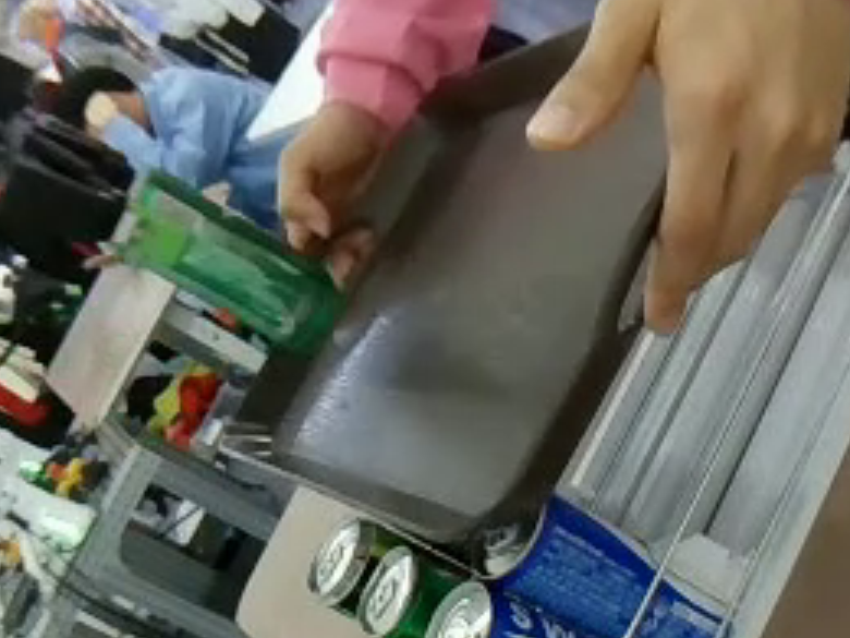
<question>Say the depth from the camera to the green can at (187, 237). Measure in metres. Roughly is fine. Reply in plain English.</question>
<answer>The green can at (187, 237) sits 0.62 m from the camera.</answer>
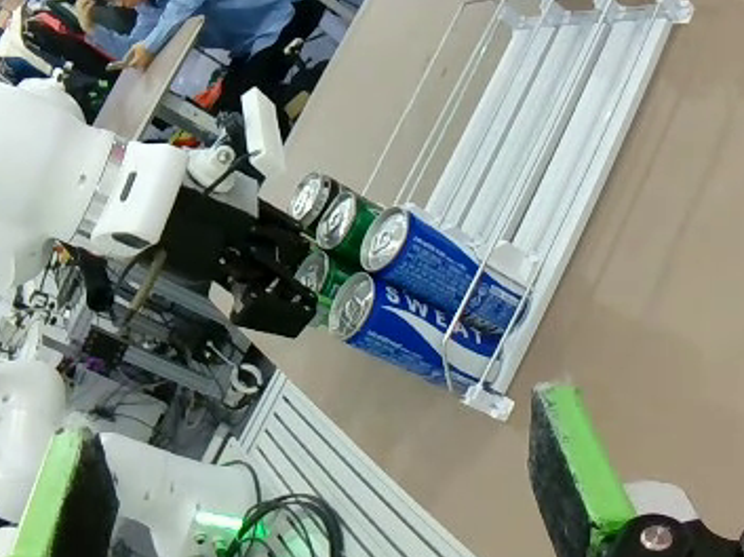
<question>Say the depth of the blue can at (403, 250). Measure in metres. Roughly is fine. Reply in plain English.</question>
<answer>The blue can at (403, 250) sits 0.53 m from the camera.</answer>
